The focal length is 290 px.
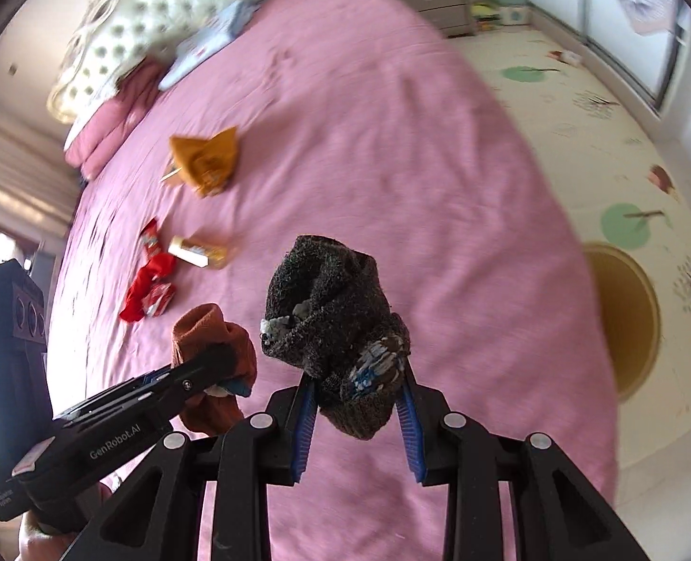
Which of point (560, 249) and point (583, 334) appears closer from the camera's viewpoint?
point (583, 334)

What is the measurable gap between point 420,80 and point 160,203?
0.542 m

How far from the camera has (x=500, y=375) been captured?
200 millimetres

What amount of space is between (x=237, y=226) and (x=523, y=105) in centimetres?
108.5

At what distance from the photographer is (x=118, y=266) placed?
1.782 ft

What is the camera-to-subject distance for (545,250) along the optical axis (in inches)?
8.54

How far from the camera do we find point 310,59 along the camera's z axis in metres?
0.462

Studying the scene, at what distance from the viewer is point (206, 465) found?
6.2 cm

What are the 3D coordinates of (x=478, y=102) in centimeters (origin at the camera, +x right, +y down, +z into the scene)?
(16.2, -22.5, 28.7)

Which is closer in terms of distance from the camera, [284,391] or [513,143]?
[284,391]

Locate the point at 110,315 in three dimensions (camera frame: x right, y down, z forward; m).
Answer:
(-0.538, 0.073, 0.505)

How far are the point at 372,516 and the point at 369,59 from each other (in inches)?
24.04

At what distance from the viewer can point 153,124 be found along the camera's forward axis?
33.05 inches

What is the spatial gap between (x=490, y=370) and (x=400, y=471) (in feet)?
0.374

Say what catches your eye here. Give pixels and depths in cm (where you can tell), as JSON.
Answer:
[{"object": "round tan basket", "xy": [628, 316]}, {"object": "patterned cream floor mat", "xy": [643, 174]}, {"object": "dark grey sock", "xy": [329, 302], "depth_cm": 10.3}]

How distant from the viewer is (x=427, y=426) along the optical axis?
0.250 ft

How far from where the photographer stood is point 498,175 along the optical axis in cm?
25.3

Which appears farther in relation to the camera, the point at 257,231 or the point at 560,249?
the point at 257,231
